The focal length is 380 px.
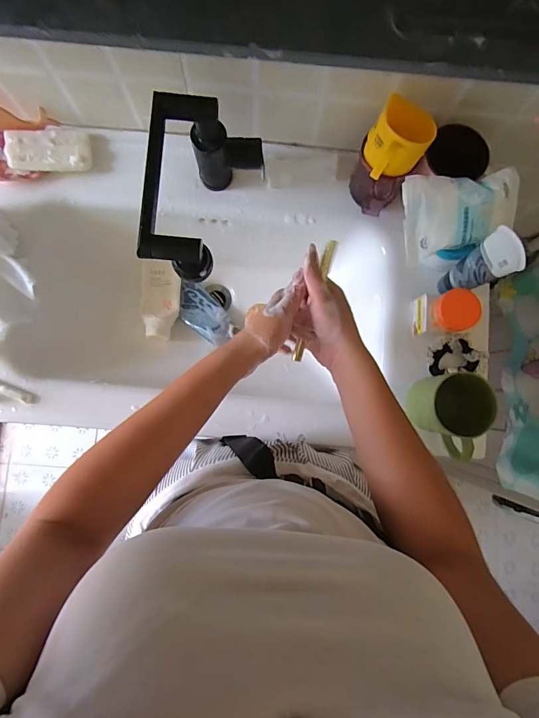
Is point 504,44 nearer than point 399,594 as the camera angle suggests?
No

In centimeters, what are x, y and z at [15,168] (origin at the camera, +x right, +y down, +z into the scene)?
(-37.9, -28.5, 56.9)

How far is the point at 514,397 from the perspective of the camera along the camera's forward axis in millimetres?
895

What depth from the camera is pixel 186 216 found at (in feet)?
2.08

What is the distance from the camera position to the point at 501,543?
54.98 inches

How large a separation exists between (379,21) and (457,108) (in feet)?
0.78

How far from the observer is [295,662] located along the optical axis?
173 millimetres

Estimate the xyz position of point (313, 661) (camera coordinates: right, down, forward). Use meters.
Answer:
(0.020, 0.138, 0.174)

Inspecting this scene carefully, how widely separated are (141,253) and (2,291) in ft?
0.97

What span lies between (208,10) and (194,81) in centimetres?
16.4

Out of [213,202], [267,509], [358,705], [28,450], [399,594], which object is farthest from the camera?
[28,450]

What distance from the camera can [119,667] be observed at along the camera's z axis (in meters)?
0.16

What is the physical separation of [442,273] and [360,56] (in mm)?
336

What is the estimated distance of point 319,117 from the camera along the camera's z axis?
1.814 ft

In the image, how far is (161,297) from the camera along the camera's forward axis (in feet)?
2.35

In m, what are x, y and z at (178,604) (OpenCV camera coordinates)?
(-0.044, 0.120, 0.186)

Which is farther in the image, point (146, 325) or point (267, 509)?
point (146, 325)

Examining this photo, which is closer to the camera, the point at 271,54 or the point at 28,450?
the point at 271,54

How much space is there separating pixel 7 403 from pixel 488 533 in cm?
157.6

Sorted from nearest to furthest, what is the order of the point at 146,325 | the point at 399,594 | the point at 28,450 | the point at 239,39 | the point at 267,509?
1. the point at 399,594
2. the point at 267,509
3. the point at 239,39
4. the point at 146,325
5. the point at 28,450

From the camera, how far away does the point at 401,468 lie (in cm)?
37.2

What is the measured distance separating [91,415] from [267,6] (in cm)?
57.7

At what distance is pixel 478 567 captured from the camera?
326 millimetres
